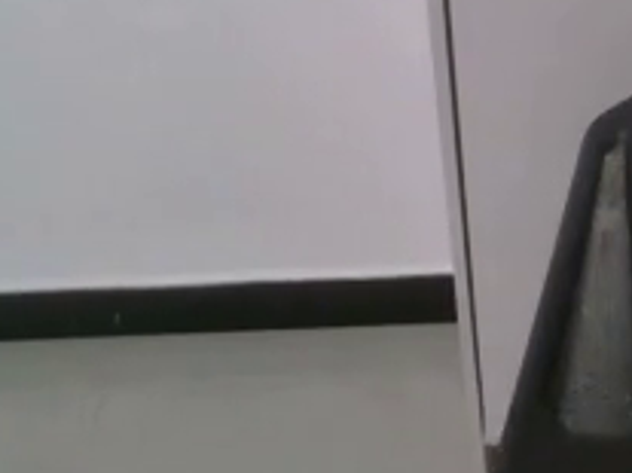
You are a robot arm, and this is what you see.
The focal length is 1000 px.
**distance camera the spot at pixel (172,373)
(1) 65.4 cm
(2) 202.1 cm
(3) 115.0 cm
(4) 37.2 cm**
(3)

**Length of the straight line joining the spot at pixel (141,294) and the spot at pixel (56,456)?
(1) 2.3 cm
(2) 8.9 cm
(3) 17.7 cm
(4) 4.5 cm**
(3)

**how far between the spot at pixel (459,160) and the spot at pixel (62,181)
(1) 54.6 cm
(2) 32.2 cm**
(1)

**Give me the depth of the spot at pixel (459,160).
(1) 31.5 cm
(2) 62.2 cm**
(2)

**For this image, determine the depth of the spot at pixel (141,294).
(1) 244.3 cm
(2) 114.7 cm**
(2)

**82 cm — is the spot at pixel (245,425) closer than that to the camera?
(1) No
(2) Yes**
(1)

**What's the distance from my viewpoint to the spot at pixel (38,254)?
(1) 215.9 cm
(2) 411.0 cm
(3) 113.4 cm
(4) 782.4 cm**
(3)

